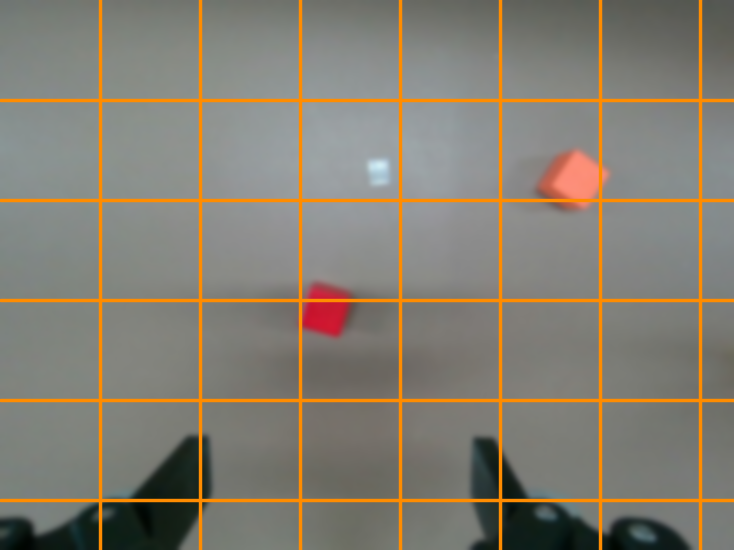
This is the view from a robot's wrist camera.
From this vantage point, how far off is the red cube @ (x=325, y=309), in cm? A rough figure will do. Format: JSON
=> {"estimate_cm": 52}
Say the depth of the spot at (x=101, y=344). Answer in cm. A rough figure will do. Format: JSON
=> {"estimate_cm": 57}
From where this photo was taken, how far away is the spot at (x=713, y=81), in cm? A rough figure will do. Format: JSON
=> {"estimate_cm": 54}
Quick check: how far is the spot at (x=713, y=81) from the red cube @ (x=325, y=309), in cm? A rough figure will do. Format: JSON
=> {"estimate_cm": 55}
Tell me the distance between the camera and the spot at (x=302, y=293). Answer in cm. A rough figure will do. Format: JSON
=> {"estimate_cm": 57}
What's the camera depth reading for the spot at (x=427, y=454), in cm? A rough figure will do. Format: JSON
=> {"estimate_cm": 60}
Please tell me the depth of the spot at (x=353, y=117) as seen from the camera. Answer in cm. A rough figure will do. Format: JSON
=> {"estimate_cm": 54}
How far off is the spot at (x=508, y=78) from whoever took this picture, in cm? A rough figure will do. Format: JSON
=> {"estimate_cm": 53}
